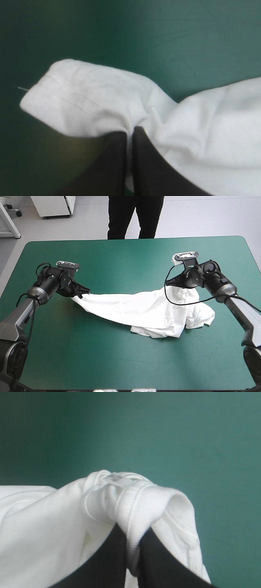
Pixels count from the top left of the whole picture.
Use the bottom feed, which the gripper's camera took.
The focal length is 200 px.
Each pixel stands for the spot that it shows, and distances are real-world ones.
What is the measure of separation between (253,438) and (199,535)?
13.6cm

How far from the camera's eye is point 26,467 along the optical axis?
9.27 inches

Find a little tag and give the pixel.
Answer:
(116, 478)

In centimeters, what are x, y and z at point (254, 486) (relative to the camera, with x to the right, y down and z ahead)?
(14.5, 0.7, 23.7)

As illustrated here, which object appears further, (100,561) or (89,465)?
(89,465)

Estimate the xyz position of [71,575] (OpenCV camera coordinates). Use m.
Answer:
(-0.019, 0.031, 0.065)

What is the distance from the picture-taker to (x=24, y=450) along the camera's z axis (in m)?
0.239

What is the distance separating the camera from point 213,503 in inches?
9.15

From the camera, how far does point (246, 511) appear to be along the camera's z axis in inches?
9.10

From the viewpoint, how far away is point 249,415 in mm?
253

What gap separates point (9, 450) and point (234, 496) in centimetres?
26.8

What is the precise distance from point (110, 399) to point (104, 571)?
0.747 ft

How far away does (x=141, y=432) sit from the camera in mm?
247

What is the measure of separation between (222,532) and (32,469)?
0.747ft

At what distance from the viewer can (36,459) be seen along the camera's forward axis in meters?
0.237

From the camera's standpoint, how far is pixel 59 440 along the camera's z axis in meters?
0.242

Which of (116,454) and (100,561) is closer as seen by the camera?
(100,561)
